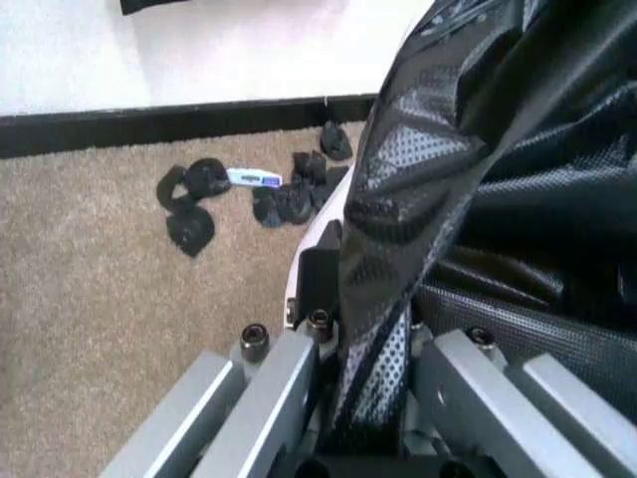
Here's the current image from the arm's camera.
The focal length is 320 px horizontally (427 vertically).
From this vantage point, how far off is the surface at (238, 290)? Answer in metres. 0.465 m
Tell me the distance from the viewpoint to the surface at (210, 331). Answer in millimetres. 430 mm
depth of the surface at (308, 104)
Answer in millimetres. 607 mm
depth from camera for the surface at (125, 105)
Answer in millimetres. 465 mm
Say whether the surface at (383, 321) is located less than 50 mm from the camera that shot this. no
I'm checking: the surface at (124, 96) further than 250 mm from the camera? yes
